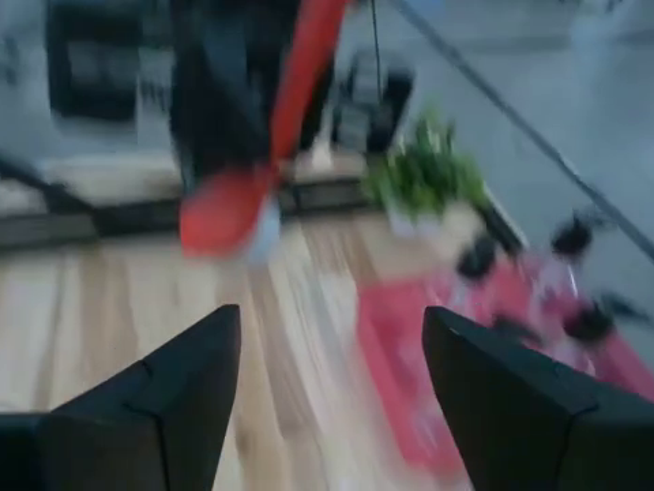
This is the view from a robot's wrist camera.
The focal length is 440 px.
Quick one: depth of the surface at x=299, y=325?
54.2 cm

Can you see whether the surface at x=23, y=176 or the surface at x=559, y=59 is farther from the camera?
The surface at x=559, y=59

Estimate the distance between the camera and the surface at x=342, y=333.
53.9 cm

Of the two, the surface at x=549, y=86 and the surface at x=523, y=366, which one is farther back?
The surface at x=549, y=86

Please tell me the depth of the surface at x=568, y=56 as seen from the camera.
343.6 cm

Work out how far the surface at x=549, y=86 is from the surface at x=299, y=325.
315.2 cm

